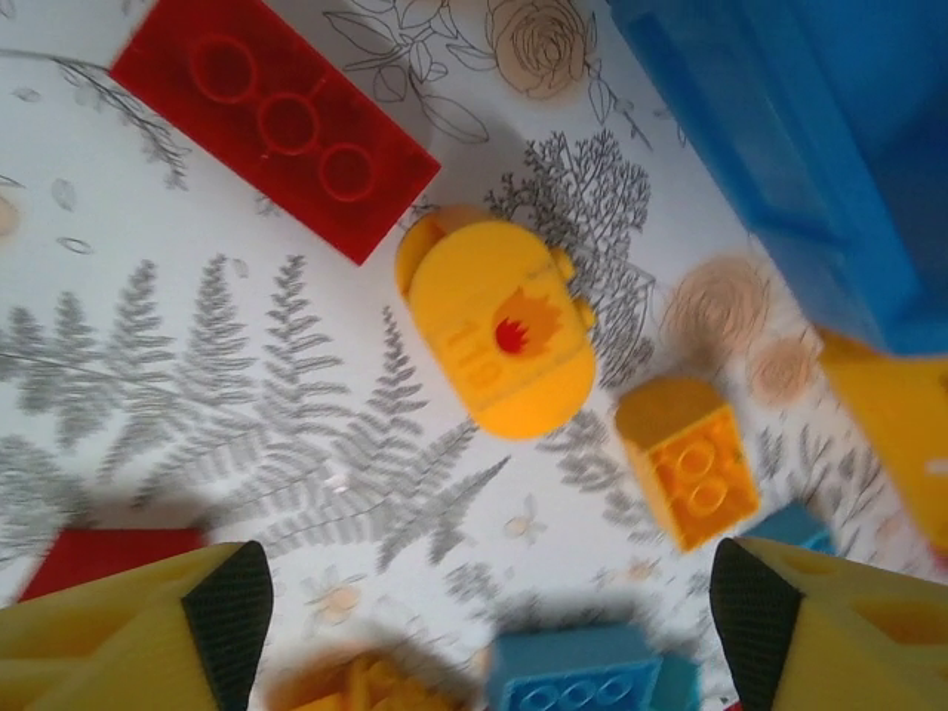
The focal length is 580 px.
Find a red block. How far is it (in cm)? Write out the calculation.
Pixel: (222, 67)
Opposite edges: (234, 171), (321, 56)
Apparent span = sqrt((321 - 234)^2 + (171 - 56)^2) = 144 px
True span ≈ 3.2 cm
Distance from the camera = focal length * true span / apparent span = 580 * 3.2 / 144 = 12.9 cm
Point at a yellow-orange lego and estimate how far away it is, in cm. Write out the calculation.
Pixel: (676, 425)
Opposite edges: (639, 478), (739, 437)
Apparent span = sqrt((739 - 639)^2 + (478 - 437)^2) = 108 px
True span ≈ 3.4 cm
Distance from the camera = focal length * true span / apparent span = 580 * 3.4 / 108 = 18.3 cm
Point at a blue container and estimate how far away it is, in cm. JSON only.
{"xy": [810, 102], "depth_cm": 11.8}
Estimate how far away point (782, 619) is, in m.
0.07
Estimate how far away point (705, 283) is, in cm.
19.4
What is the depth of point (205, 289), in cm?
15.5
